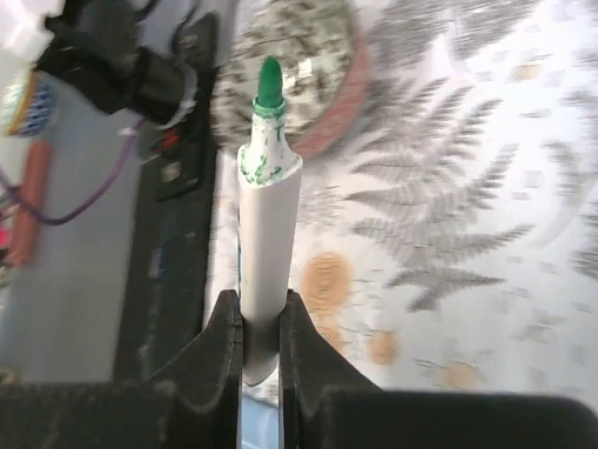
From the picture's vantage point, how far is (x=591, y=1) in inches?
9.18

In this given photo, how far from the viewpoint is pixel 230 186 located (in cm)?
38.1

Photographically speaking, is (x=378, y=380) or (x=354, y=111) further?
(x=354, y=111)

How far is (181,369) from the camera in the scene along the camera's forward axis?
0.083 metres

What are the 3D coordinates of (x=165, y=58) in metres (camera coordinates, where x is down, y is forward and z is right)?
(-0.153, 0.423, -0.123)

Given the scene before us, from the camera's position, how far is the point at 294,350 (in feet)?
0.308

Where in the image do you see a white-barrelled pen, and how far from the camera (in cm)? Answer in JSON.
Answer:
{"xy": [268, 233], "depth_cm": 9.5}

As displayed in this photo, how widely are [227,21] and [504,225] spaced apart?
13.90 inches

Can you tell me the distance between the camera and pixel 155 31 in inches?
22.76

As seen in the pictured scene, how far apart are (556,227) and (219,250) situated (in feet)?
0.781

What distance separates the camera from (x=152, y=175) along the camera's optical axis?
474 mm

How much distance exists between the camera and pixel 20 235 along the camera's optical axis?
0.659 meters

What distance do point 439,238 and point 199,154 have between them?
0.247m

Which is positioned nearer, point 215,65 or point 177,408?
point 177,408

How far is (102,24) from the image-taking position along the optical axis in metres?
0.359

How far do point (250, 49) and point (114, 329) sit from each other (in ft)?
0.974

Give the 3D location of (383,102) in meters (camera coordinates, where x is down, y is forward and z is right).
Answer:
(-0.077, 0.299, 0.053)

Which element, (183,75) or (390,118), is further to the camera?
(183,75)
